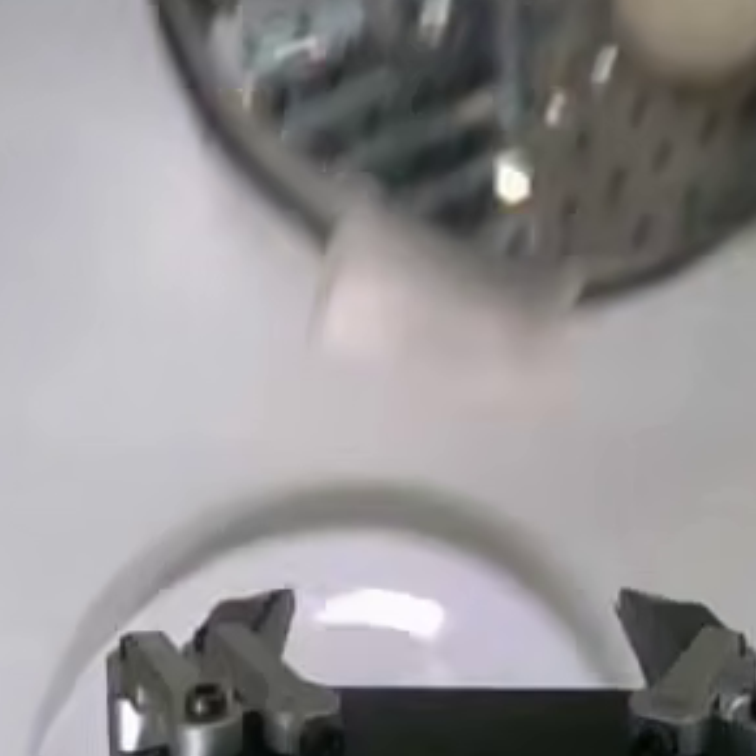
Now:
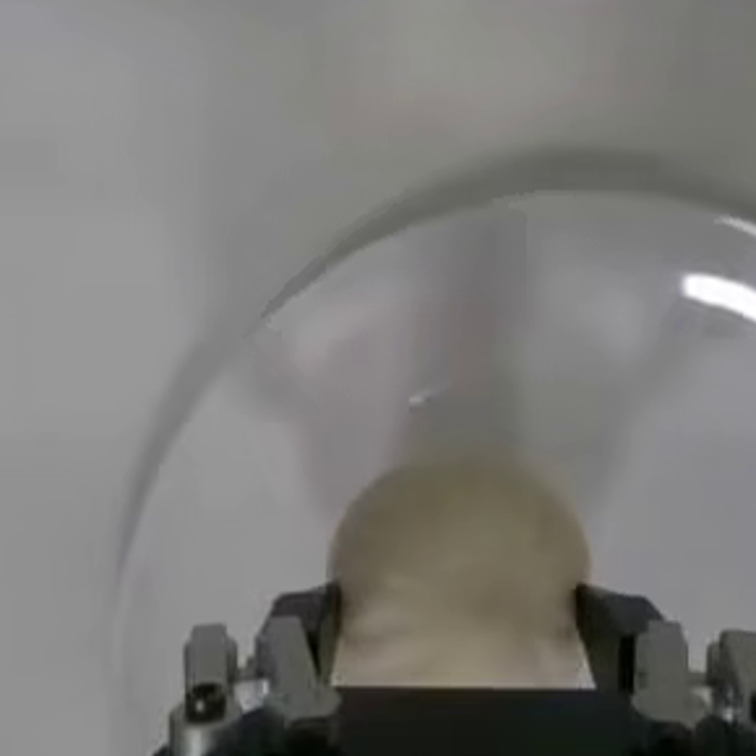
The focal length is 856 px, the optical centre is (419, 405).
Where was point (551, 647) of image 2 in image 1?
out of view
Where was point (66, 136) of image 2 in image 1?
[52, 424]
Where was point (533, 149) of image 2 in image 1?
[363, 473]
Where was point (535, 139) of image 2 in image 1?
[366, 467]
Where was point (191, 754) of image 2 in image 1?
on the gripper
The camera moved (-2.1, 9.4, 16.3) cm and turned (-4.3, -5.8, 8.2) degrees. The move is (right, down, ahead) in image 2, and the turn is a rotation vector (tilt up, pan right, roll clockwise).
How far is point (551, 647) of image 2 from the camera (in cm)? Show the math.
Same point in image 1: out of view, so can't triangulate
Estimated depth ≈ 22.7 cm
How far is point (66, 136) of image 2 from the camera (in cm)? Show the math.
Same point in image 1: (52, 424)
Lens distortion: small
With the camera's turn undone = (52, 424) rotated by (4.3, 5.8, -8.2) degrees = (152, 405)
Disparity in y = 405 - 136 = 269 px
Pixels from centre = 405 - 405 = 0 px
Depth = (focal length × move down - pixels from centre × move ahead) / disparity = (856 × 9.4 - 0 × 16.3) / 269 = (8046.4 - 0) / 269 = 8046.4 / 269 = 29.9 cm
